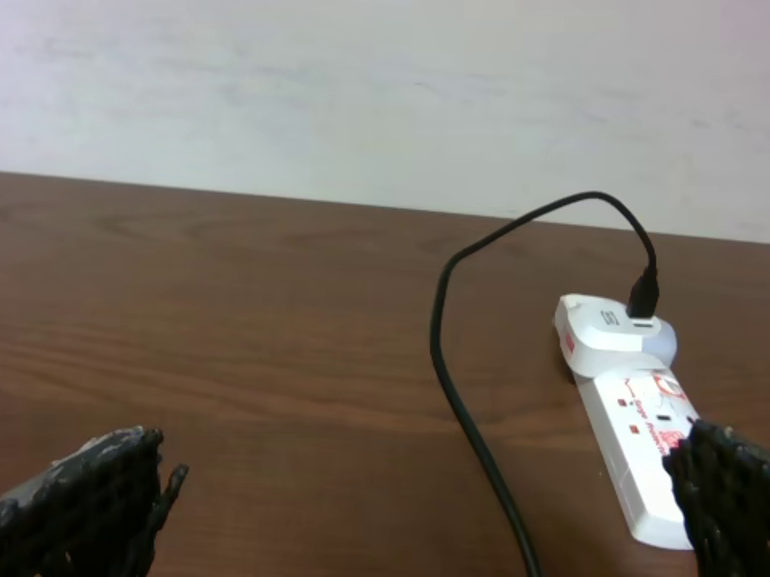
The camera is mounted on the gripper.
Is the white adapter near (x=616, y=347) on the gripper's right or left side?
right
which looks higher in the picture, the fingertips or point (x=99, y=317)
point (x=99, y=317)
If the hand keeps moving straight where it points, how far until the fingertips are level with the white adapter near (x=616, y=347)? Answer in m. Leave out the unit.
0.213
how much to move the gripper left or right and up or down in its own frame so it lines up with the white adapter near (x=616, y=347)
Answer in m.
right 0.131; down 0.101
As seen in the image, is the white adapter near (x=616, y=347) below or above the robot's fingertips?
above
